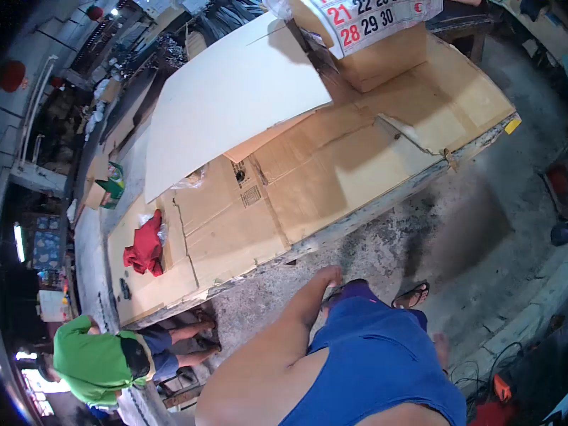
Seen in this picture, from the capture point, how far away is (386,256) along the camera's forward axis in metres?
1.21

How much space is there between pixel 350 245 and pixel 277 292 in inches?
23.22

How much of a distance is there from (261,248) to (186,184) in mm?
451

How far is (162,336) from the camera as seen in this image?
1.12m

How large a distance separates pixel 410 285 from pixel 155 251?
4.527 ft

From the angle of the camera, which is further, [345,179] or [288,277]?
[288,277]

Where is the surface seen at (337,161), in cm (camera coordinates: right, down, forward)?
(16.1, -15.7, 63.6)

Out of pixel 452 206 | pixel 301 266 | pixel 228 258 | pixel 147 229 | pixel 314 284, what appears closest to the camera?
pixel 314 284

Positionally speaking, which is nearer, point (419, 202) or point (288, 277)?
point (419, 202)

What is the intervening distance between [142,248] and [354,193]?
932 mm

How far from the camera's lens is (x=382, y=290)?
1.15m

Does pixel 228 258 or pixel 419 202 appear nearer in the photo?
pixel 228 258

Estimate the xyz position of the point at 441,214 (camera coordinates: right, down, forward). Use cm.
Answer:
(96.8, 0.4, 108.6)

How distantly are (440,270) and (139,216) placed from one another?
5.662 feet

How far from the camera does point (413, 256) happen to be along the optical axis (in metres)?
1.12

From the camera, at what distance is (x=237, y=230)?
0.73 metres

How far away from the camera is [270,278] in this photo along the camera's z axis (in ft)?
4.81

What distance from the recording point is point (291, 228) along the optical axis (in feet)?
2.13

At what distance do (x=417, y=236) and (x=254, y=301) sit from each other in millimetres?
1194

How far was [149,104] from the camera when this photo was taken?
118.2 centimetres

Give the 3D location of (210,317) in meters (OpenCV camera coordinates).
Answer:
(-0.623, 0.855, 1.586)

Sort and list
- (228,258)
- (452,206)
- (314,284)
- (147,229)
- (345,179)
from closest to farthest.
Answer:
(314,284) → (345,179) → (228,258) → (147,229) → (452,206)

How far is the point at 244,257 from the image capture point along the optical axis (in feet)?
2.30
